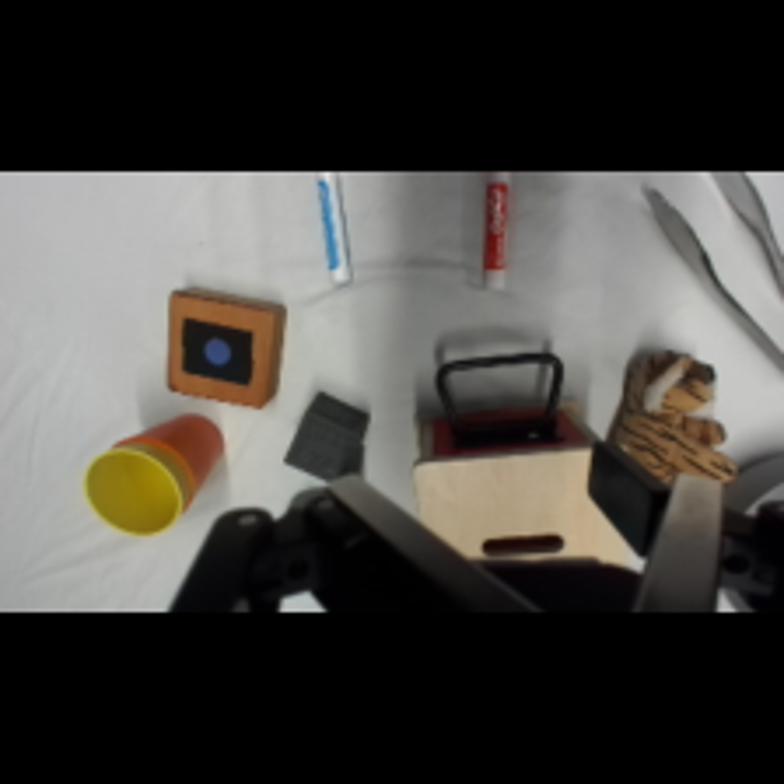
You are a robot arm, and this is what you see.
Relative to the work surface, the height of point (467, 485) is 10.8 cm.
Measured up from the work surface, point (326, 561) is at 30.8 cm.
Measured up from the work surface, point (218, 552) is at 32.0 cm.
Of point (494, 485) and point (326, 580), point (494, 485) is lower.
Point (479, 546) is 10.8 cm above the work surface.
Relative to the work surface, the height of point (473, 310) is 0.0 cm.
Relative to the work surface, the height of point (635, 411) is 2.9 cm.
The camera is 39.4 cm above the work surface.
